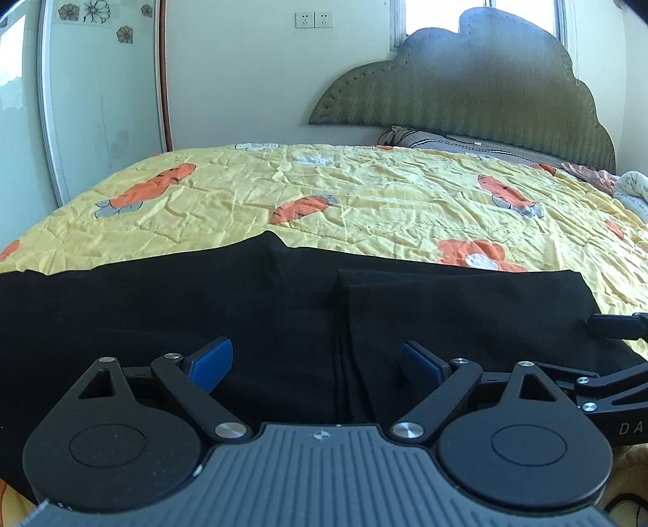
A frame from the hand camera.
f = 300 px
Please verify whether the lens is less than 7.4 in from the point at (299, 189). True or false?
False
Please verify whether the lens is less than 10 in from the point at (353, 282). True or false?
True
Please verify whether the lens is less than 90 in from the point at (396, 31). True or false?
True
